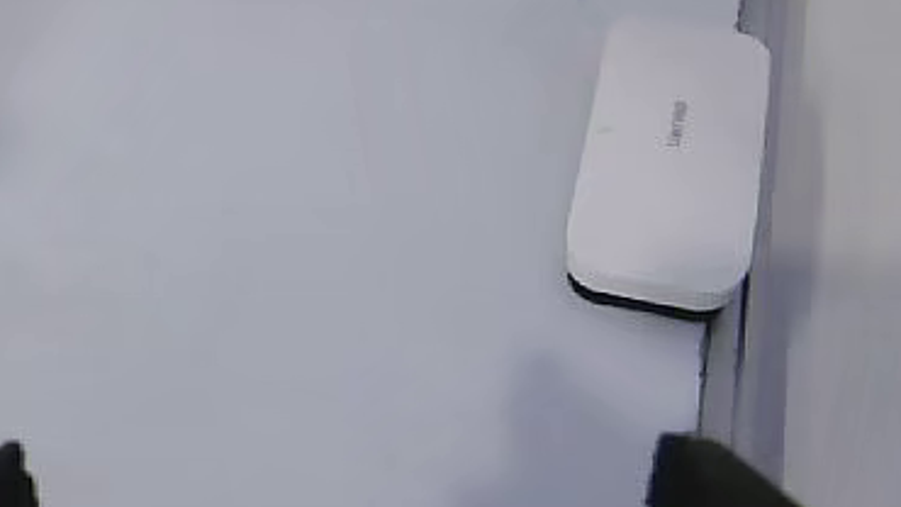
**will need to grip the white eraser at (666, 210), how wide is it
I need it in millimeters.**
62 millimeters

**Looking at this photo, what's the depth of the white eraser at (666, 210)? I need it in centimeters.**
41.3 centimeters

